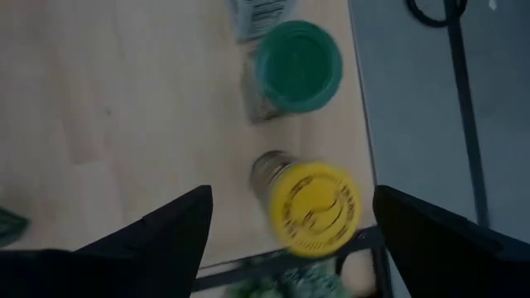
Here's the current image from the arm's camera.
How far should you strafe to line up with the yellow-lidded jar seen at (315, 206), in inches?
0.5 inches right
Q: fingertip offset to the green-lidded jar seen at (296, 67) in gripper frame, in inches?
0.1 inches right / 1.9 inches up / 1.7 inches forward
Checking: how far is the yellow-lidded jar seen at (315, 206) from my camera right now, in inches?
5.4 inches
